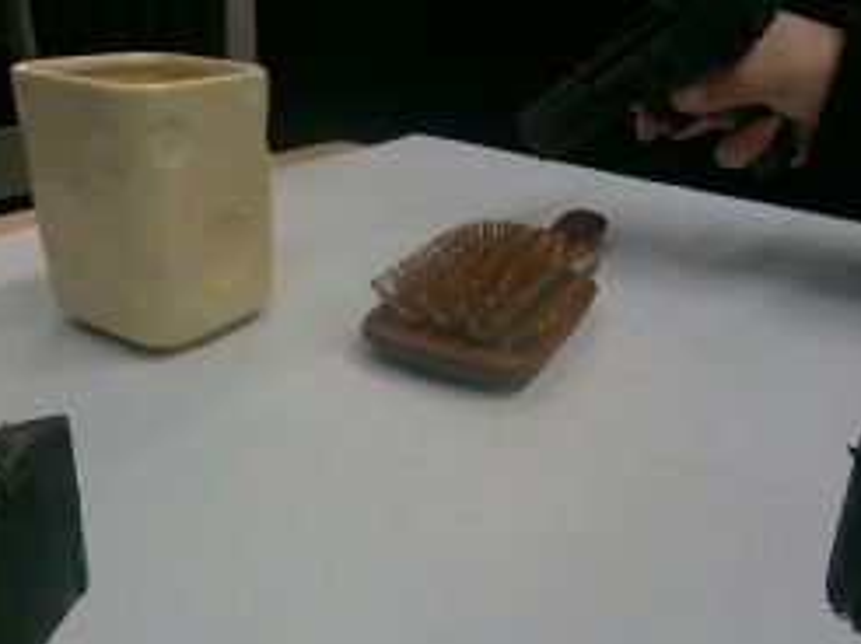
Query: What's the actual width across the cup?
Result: about 9.8 cm
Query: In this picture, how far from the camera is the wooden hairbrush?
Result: about 32.8 cm
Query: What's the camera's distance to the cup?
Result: about 27.7 cm
